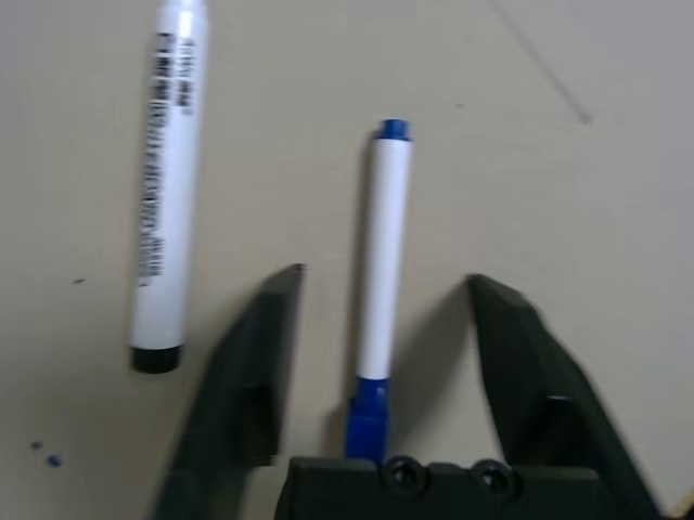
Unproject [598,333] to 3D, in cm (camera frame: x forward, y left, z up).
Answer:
(12.1, -7.1, -2.0)

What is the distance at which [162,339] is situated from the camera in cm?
12.1

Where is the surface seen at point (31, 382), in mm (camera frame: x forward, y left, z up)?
(126, 93, -36)

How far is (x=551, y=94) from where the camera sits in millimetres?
112

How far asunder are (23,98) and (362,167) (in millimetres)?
93

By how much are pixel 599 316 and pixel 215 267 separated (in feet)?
0.36

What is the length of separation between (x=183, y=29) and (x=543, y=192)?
10.4 centimetres

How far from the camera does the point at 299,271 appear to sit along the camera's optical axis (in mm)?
118

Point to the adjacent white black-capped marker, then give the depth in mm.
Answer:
(167, 185), 115 mm

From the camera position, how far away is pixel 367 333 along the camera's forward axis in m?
0.12

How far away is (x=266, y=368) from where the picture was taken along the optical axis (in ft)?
0.26

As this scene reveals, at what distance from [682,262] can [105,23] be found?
0.17 meters

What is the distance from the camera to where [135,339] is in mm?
121

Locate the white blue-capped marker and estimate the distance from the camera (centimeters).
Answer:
(384,260), 11.8 centimeters

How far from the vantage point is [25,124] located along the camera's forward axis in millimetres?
115

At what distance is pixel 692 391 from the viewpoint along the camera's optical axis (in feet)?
0.40
